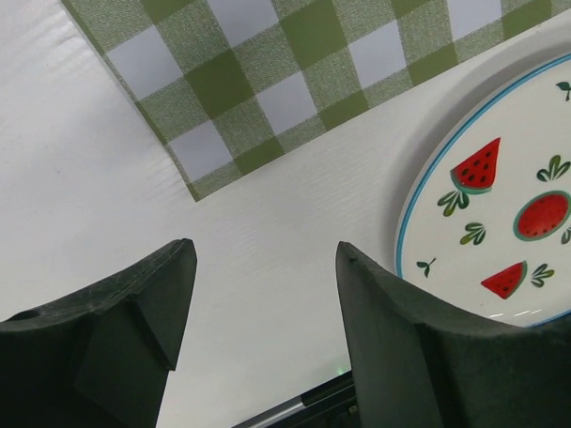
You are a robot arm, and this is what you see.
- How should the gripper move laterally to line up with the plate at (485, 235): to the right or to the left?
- Right
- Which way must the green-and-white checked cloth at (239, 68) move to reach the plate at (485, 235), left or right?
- Right
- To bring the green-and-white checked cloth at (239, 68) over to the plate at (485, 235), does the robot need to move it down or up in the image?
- Down
